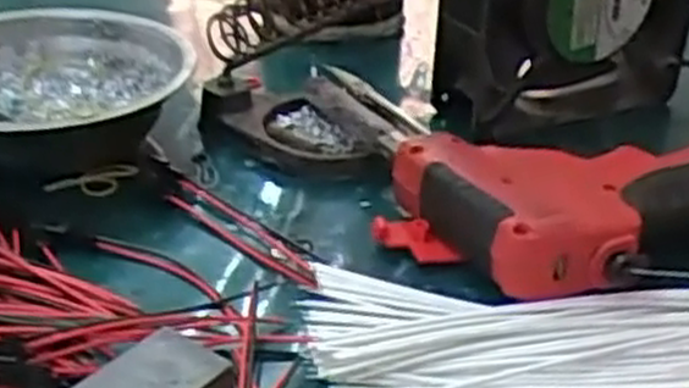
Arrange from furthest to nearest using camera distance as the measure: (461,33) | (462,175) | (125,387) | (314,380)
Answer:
(461,33), (462,175), (314,380), (125,387)

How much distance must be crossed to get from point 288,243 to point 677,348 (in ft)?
0.461

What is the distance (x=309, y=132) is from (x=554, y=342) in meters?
0.175

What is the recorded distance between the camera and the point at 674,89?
0.487m

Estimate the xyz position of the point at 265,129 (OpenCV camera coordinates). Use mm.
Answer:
(-35, -28, 431)

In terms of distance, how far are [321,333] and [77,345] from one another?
7.7 centimetres

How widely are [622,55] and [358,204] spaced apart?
0.156 meters

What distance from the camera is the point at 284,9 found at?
1.367 ft

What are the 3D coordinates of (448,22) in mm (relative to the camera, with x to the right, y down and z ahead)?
(47, -78, 446)

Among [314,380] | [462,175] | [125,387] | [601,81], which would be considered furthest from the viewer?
[601,81]

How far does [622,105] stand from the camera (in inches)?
18.68

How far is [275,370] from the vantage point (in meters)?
0.310

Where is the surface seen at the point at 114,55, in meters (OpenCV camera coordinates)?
(-0.113, -0.068, 0.479)

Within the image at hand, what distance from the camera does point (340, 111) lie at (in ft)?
1.416

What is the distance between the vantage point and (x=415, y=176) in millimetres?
366

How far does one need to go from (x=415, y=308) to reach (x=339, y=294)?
0.090ft

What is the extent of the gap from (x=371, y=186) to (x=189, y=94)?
0.097 meters

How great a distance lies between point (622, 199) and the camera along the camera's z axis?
1.150 ft

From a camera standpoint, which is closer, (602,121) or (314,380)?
(314,380)

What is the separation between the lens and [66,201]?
1.289 feet

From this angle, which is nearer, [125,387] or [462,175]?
[125,387]

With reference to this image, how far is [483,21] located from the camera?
16.25 inches

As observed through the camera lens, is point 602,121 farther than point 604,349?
Yes
